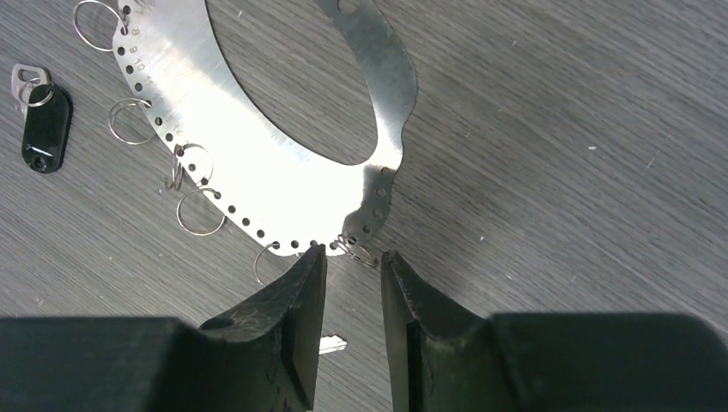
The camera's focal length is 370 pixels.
left/right distance from the fingertips to the black key 162 millimeters left
how far is the black key in front of gripper along the direction its pointing 82 millimeters
